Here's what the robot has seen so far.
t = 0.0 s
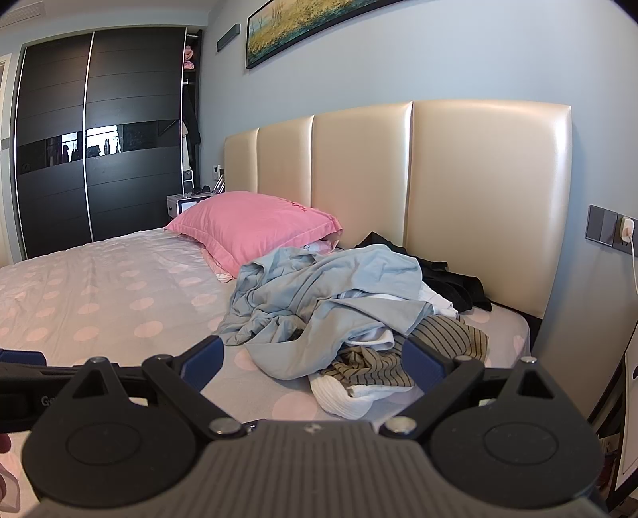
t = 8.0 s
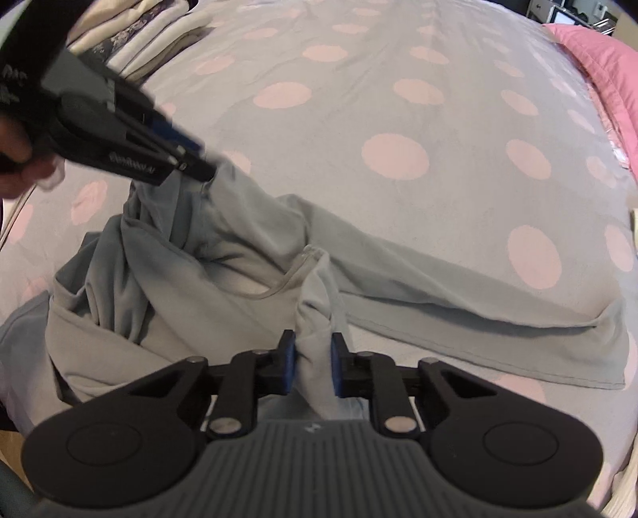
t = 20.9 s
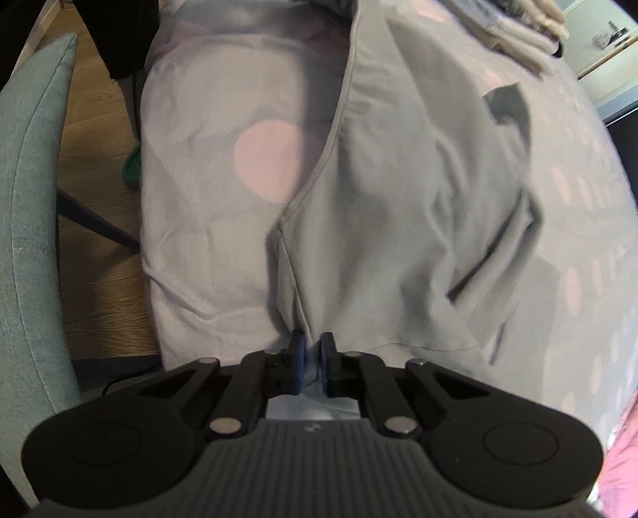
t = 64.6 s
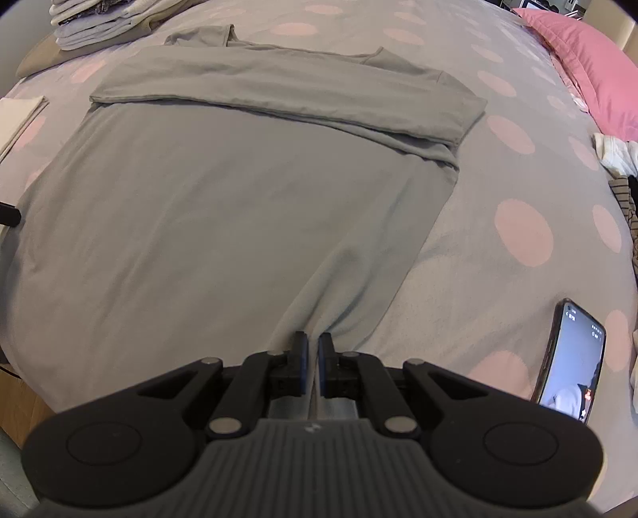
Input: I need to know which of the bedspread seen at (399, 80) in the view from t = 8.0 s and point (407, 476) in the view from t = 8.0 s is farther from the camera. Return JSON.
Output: {"answer": "bedspread seen at (399, 80) in the view from t = 8.0 s"}
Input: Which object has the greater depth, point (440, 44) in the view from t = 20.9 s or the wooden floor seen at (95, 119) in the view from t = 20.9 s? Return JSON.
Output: {"answer": "wooden floor seen at (95, 119) in the view from t = 20.9 s"}
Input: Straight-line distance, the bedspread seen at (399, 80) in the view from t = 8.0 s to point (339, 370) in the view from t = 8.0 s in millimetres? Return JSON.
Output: {"answer_mm": 409}
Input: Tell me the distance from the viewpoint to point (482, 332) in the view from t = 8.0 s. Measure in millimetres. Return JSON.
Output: {"answer_mm": 209}
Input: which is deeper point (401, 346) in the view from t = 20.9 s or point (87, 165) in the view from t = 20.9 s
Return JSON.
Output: {"answer": "point (87, 165) in the view from t = 20.9 s"}
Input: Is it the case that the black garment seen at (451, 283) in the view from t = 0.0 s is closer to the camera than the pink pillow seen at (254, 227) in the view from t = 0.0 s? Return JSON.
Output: {"answer": true}
